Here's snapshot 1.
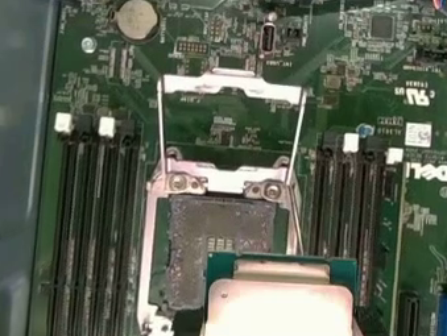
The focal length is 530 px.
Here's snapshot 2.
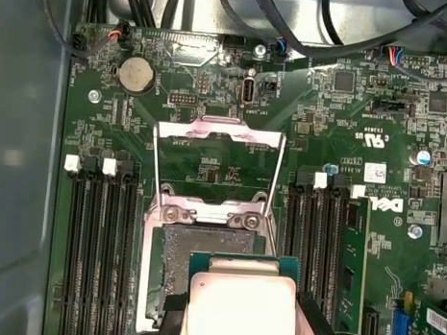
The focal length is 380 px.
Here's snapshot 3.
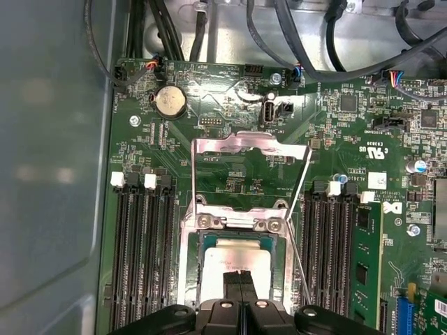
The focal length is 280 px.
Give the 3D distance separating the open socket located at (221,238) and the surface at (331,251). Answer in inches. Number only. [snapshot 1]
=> 2.1
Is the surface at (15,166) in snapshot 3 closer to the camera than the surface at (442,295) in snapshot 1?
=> Yes
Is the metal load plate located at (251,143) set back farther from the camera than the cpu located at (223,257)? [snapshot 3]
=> No
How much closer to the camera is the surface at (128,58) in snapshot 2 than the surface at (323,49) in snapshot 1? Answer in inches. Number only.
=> 1.5
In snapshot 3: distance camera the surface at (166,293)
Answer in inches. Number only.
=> 7.2
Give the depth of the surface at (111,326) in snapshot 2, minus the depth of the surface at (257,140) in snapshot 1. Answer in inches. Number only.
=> -1.6
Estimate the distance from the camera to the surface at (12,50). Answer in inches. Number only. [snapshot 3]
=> 3.9
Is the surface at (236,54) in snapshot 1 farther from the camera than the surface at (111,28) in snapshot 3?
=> Yes
